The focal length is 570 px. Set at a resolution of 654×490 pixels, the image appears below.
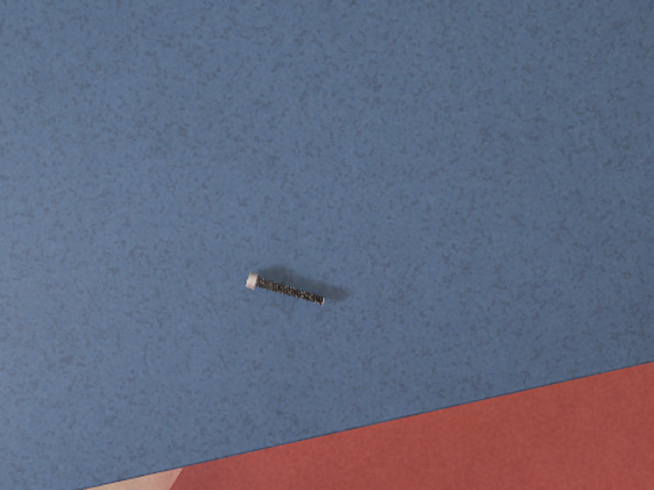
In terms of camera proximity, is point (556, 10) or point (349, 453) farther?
point (349, 453)

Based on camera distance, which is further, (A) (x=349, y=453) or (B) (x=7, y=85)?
(A) (x=349, y=453)

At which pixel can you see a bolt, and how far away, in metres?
(282, 289), 0.309 metres

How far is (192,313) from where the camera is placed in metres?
0.320

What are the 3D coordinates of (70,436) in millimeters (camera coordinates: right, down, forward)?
(-147, 110, 329)

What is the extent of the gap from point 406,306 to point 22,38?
0.836 ft

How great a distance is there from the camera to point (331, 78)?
0.306 m

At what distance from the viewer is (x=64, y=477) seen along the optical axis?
1.087 ft

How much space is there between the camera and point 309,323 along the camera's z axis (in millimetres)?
317

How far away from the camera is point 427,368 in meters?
0.317

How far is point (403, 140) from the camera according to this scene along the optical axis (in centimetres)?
30.7

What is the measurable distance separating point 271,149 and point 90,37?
114 millimetres

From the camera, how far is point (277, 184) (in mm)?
312

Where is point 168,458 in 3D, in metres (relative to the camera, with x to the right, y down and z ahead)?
(-0.091, 0.122, 0.328)

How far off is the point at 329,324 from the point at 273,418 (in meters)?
0.063

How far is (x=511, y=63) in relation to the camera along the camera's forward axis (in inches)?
11.84

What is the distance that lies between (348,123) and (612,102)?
0.469 ft
